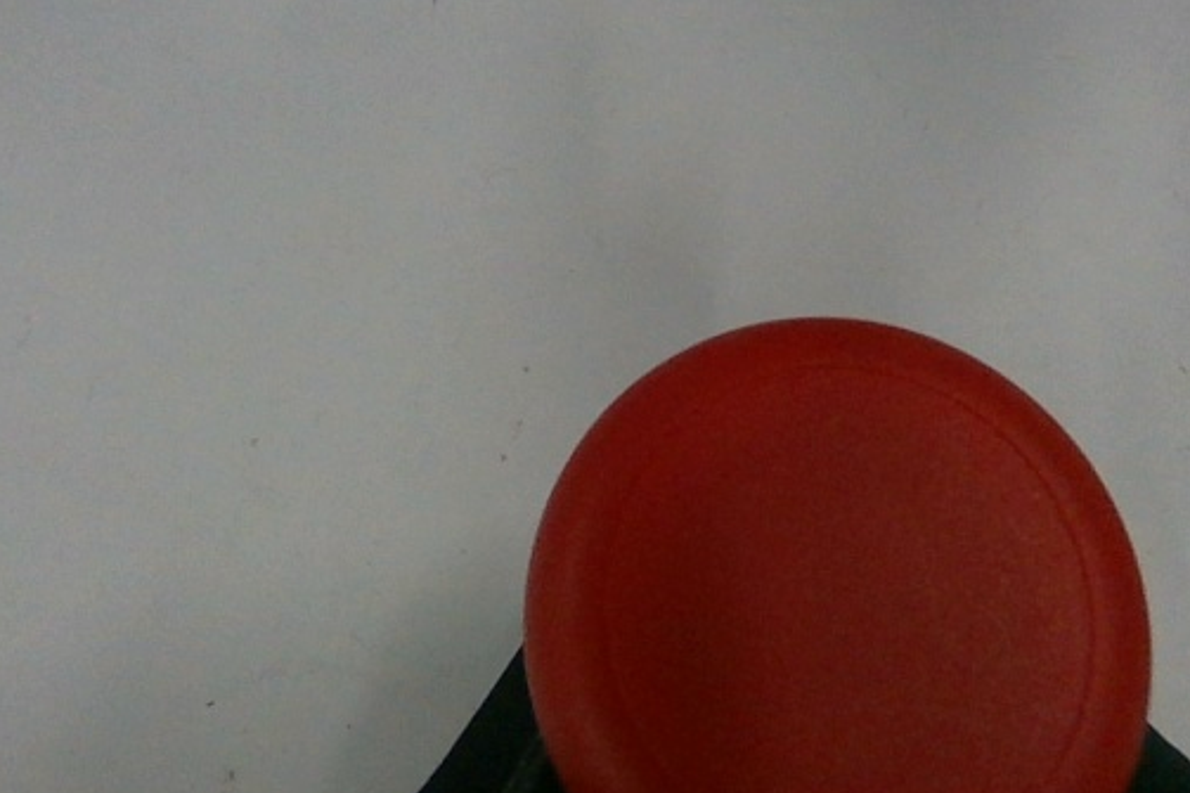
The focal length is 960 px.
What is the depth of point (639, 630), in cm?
6.2
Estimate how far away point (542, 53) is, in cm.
17.0
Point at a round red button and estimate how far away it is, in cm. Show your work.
Position in the image: (836, 609)
Edges: (526, 613), (1146, 613)
Span in the image = 1146 − 526 = 620 px
Actual span ≈ 4.0 cm
Distance = focal length × actual span ÷ span in the image = 960 × 4.0 ÷ 620 = 6.2 cm
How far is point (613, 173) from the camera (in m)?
0.160
